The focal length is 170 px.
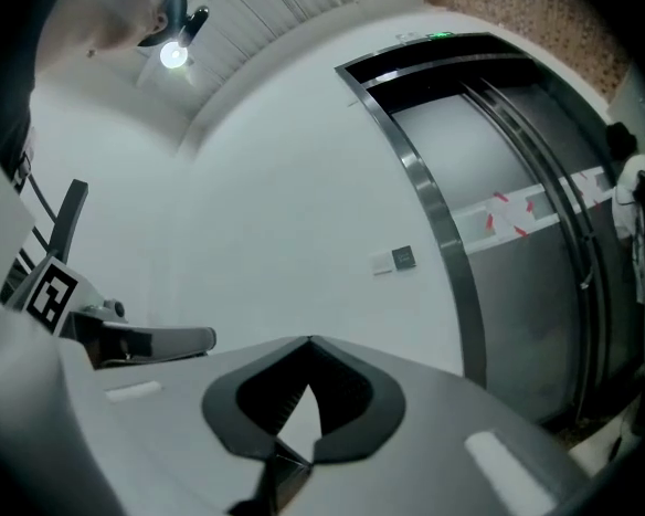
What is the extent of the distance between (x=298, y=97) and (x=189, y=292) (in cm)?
231.8

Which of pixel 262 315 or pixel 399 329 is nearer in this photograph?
pixel 399 329

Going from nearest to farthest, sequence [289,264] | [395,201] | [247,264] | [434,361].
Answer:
1. [434,361]
2. [395,201]
3. [289,264]
4. [247,264]

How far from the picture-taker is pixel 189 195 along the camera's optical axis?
6.344 feet

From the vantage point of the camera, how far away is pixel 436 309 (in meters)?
0.61

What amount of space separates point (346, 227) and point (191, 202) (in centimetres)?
220.2

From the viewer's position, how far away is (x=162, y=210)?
1792 millimetres

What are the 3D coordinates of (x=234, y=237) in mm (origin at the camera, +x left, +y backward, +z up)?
(703, -1229, 166)

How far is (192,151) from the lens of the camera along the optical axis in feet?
7.26

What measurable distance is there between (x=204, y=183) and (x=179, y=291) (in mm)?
1373

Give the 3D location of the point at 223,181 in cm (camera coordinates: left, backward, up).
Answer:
(102.9, -148.3, 79.6)

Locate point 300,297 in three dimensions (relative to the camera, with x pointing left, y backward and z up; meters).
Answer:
(0.116, -0.889, -0.217)

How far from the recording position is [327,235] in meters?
0.88

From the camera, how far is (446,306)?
594 millimetres

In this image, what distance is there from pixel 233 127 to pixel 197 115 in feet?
5.25

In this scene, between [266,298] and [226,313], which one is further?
[226,313]

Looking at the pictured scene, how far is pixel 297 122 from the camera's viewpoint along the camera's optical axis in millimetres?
1173

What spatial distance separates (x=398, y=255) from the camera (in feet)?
2.35

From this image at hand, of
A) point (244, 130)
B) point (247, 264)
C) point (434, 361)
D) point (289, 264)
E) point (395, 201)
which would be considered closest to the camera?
point (434, 361)

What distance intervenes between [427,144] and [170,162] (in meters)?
3.46

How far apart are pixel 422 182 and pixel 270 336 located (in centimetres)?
117.1

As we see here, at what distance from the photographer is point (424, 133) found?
2.923 feet

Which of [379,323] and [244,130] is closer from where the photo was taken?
[379,323]
